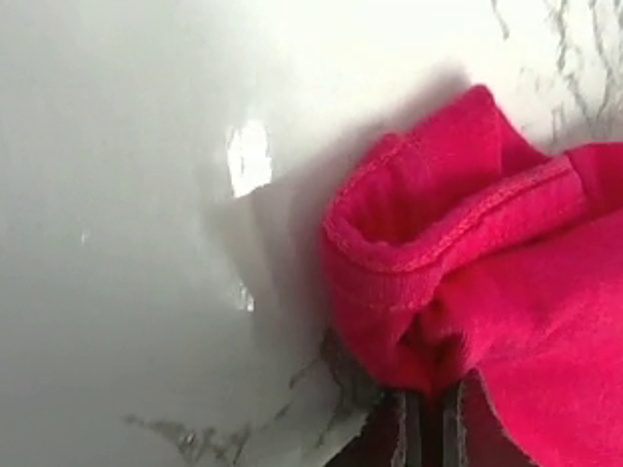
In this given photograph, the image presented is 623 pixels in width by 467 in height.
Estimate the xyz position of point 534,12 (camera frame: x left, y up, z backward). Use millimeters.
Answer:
(-47, 46, -162)

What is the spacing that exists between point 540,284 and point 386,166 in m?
0.04

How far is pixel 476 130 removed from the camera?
0.15 metres

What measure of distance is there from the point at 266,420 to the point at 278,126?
0.158 ft

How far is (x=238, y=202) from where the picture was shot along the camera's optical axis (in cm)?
12.1

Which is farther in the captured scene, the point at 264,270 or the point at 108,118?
the point at 264,270

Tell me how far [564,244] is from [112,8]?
100 millimetres

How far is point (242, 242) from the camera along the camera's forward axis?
12.2cm

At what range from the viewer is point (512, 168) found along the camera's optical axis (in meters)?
0.16

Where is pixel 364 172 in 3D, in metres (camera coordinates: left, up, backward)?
(-0.009, 0.010, -0.133)

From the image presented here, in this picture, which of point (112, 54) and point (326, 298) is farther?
point (326, 298)

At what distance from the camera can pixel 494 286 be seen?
0.14 m

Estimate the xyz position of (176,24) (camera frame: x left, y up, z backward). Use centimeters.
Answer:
(1.7, 2.7, -10.9)

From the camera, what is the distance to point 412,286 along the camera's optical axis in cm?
12.8

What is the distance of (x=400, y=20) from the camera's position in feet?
0.45

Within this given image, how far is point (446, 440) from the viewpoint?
4.13 inches

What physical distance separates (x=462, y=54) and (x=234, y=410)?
0.08 meters

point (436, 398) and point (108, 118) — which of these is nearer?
point (108, 118)

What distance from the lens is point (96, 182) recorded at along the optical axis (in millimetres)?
106

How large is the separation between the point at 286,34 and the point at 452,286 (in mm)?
51

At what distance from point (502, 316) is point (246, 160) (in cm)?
5.6
